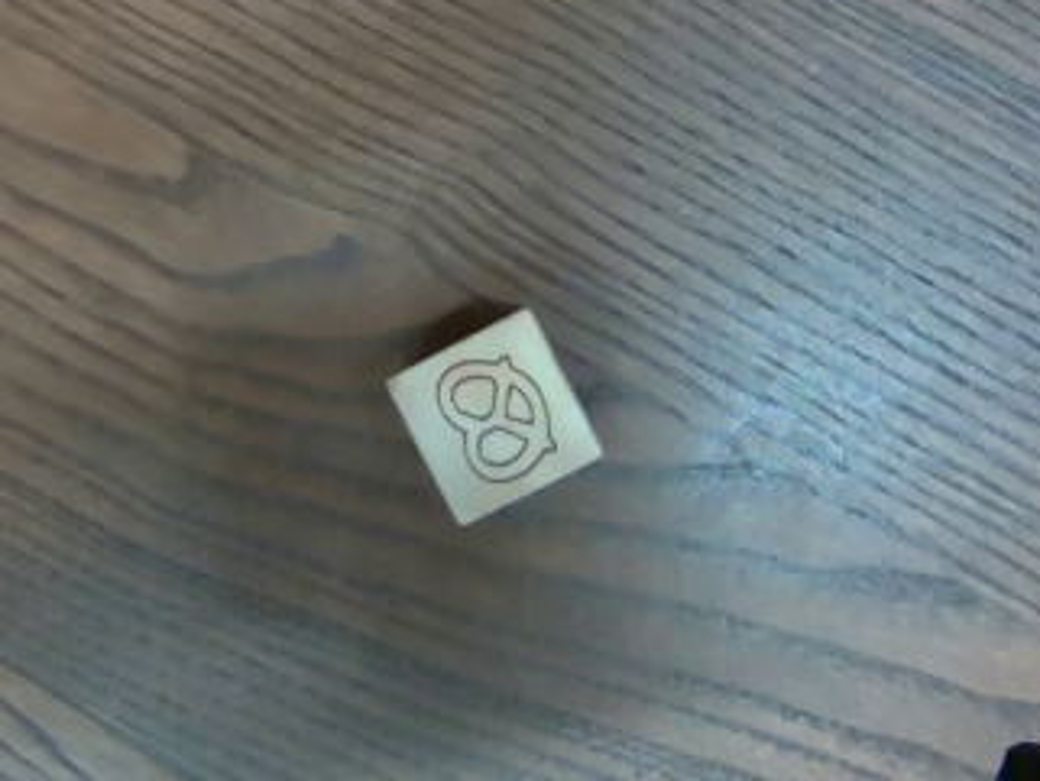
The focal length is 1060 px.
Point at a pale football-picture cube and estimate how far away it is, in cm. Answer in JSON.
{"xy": [490, 409], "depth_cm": 19.0}
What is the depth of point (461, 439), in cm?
19.1
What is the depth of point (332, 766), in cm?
23.2
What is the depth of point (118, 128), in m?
0.221
